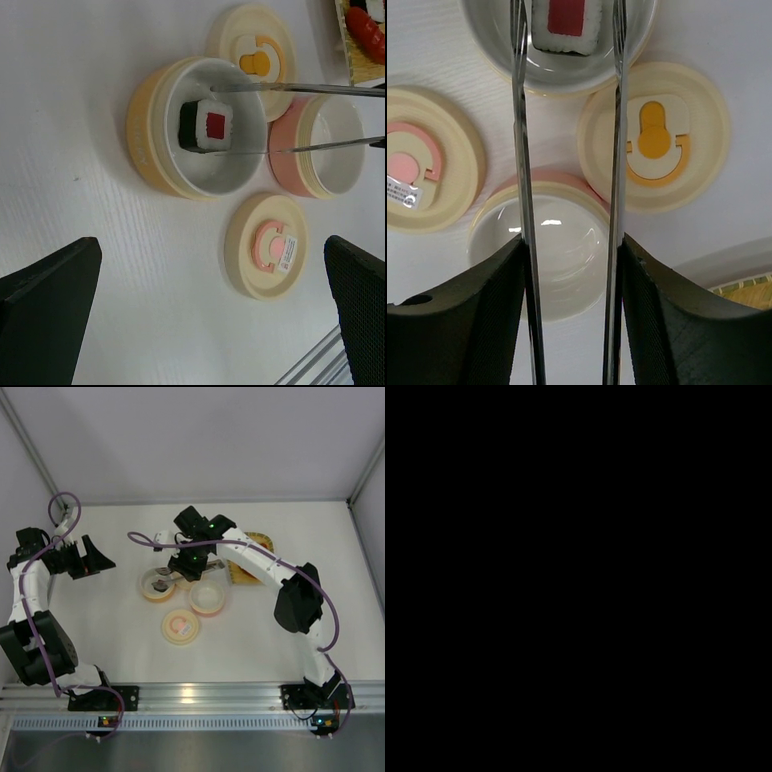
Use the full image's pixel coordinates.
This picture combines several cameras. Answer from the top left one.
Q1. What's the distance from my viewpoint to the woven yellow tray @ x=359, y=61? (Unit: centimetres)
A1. Close to 48.8 centimetres.

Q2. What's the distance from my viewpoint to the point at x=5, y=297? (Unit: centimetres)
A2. Close to 9.0 centimetres.

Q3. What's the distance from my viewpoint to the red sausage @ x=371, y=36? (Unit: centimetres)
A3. Close to 47.4 centimetres.

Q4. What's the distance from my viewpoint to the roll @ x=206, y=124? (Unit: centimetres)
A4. Close to 32.1 centimetres.

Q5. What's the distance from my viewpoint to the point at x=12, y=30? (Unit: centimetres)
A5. Close to 26.1 centimetres.

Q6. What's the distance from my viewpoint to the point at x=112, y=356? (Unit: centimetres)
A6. Close to 31.8 centimetres.

